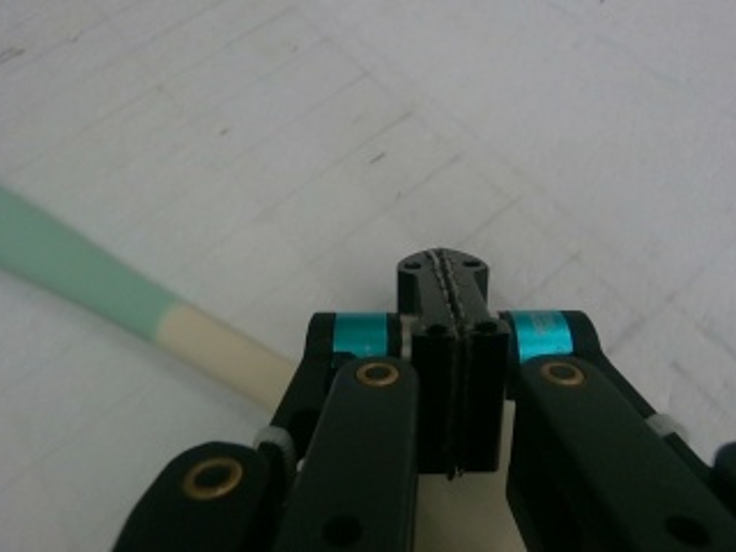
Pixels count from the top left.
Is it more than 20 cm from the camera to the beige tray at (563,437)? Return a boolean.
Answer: This image doesn't seem to have a beige tray in it.
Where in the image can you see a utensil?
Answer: (47,261)
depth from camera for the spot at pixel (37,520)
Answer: The distance between the lens and the spot at pixel (37,520) is 9.9 cm.
